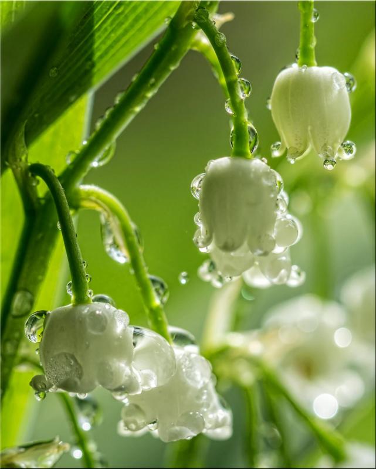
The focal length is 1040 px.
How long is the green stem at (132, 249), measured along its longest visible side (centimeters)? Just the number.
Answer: 1.1
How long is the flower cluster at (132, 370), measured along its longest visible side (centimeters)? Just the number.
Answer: 1.3
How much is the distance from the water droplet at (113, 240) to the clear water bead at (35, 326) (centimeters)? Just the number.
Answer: 1.0
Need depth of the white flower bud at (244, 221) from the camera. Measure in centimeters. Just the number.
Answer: 5.9
